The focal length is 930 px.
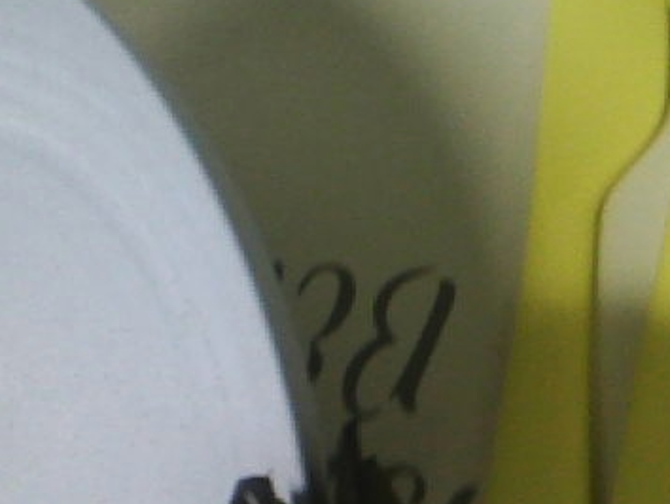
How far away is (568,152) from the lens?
0.172 metres

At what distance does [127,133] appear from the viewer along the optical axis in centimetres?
14.3

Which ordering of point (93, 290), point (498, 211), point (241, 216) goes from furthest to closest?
point (498, 211)
point (93, 290)
point (241, 216)

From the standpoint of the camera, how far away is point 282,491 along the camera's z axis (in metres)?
0.106

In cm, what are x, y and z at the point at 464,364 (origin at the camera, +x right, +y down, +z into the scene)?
(2.5, 2.2, 17.9)

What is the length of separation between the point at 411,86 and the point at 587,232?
0.161ft

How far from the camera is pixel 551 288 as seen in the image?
6.71 inches

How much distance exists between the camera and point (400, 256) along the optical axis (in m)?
0.189

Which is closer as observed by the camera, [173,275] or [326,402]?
[173,275]

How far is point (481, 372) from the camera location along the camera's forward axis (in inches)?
6.96

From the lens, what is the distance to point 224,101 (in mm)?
217

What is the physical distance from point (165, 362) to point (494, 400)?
64 millimetres

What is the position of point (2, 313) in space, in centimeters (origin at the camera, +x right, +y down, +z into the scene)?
(-6.2, 1.1, 17.2)

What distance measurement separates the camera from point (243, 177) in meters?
0.211

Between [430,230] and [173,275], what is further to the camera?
[430,230]

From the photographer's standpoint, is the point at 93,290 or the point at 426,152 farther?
the point at 426,152

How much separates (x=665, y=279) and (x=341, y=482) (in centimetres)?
7.8

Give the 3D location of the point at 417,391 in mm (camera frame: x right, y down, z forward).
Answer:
(16, 27, 183)

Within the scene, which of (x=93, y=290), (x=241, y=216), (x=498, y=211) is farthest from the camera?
(x=498, y=211)

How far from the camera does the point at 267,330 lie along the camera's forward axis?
115 millimetres

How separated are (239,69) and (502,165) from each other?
6.9 centimetres

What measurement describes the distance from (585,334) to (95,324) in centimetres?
8.5

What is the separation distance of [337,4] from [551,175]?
0.064 m
